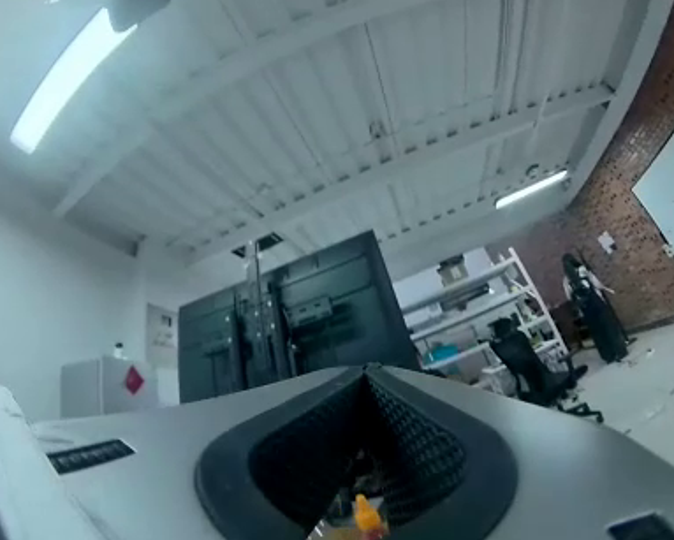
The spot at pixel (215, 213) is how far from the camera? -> Judging by eye, the spot at pixel (215, 213) is 2.82 m from the camera.
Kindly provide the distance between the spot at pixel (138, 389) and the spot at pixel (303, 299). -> The spot at pixel (303, 299) lies at a distance from the spot at pixel (138, 389) of about 1.63 m.
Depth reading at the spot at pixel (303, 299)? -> Along the camera's viewing axis, the spot at pixel (303, 299) is 1.24 m out.
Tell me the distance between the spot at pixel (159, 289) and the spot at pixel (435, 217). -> Between the spot at pixel (159, 289) and the spot at pixel (435, 217), the distance is 3.94 m.
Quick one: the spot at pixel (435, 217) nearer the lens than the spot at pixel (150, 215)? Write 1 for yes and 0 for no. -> 0
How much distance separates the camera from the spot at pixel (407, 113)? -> From the viewpoint of this photo, the spot at pixel (407, 113) is 2.16 m away.
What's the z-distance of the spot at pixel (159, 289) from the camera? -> The camera's distance to the spot at pixel (159, 289) comes out to 2.75 m.
